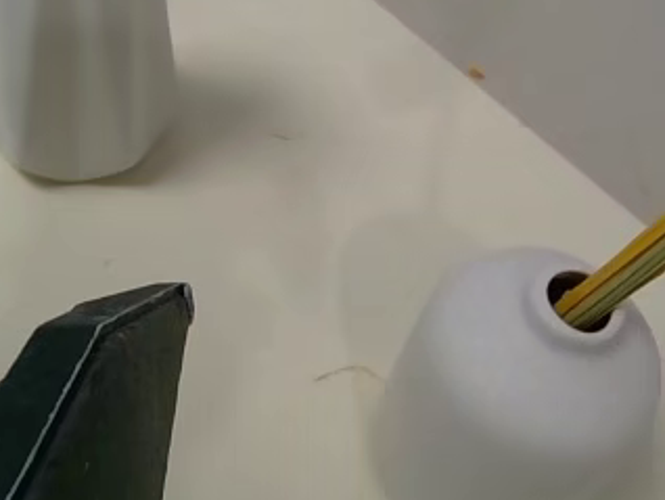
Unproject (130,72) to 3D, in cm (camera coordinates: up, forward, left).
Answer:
(6.2, 29.2, 7.0)

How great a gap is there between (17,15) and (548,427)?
0.206 m

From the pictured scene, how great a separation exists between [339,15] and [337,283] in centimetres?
17.5

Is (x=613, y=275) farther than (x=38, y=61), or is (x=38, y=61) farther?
(x=38, y=61)

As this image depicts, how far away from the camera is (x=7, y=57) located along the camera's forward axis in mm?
281

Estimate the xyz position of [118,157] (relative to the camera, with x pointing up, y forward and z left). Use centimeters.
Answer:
(3.5, 31.5, 8.0)

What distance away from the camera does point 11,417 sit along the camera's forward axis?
6.6cm

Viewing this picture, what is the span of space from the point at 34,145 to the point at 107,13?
60 millimetres

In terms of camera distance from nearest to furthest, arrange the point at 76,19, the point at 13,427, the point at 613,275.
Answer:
the point at 13,427
the point at 613,275
the point at 76,19

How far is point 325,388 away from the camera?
29.6 cm

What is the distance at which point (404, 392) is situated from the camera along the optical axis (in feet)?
0.818

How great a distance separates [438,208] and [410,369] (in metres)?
0.133

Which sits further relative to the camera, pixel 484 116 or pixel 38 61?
pixel 484 116

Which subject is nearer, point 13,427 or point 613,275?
point 13,427

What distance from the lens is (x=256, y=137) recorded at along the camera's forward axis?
364mm

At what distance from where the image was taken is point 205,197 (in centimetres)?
33.9

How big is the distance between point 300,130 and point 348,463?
6.21 inches

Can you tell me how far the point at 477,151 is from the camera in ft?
1.289

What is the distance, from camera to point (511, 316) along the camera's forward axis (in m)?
0.218

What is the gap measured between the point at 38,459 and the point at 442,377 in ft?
0.565

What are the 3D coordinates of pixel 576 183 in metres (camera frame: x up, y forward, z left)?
(0.032, 0.395, -0.119)

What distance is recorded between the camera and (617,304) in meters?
0.210

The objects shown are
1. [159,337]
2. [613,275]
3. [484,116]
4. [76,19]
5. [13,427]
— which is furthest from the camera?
[484,116]
